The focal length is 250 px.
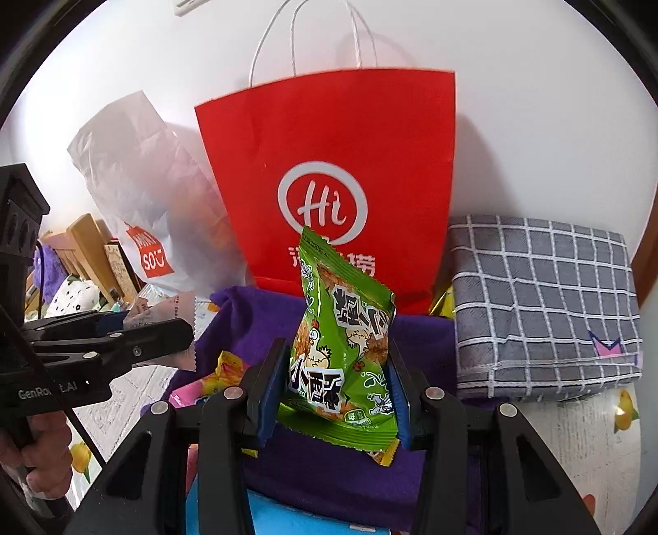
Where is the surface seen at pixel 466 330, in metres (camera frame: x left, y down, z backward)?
(-0.130, 0.050, -0.221)

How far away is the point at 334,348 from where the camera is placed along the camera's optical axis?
8.3 centimetres

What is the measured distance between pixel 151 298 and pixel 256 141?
379 mm

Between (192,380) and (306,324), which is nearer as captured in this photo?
(306,324)

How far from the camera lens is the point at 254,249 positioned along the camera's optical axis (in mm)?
286

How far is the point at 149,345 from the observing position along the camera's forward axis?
0.343ft

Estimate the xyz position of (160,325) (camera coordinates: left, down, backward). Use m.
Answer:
(0.097, 0.025, -0.115)

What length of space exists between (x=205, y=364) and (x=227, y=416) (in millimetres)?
238

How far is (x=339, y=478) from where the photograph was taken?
0.18 m

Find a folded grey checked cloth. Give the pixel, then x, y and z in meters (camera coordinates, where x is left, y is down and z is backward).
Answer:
(543, 305), at (-0.241, 0.029, -0.218)

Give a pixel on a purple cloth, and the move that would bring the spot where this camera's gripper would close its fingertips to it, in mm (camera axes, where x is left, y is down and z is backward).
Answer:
(329, 473), offset (5, 139, -51)

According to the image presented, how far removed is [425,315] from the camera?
0.916 feet

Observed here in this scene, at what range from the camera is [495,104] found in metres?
0.20

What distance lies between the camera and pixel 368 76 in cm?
13.4

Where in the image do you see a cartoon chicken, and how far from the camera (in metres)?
[357, 338], 0.089 metres

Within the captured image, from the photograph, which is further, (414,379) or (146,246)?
(146,246)

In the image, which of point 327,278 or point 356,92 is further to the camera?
point 356,92

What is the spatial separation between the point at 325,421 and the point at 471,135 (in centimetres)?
33.0

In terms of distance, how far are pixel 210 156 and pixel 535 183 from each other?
15.76 inches

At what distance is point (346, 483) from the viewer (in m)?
0.17
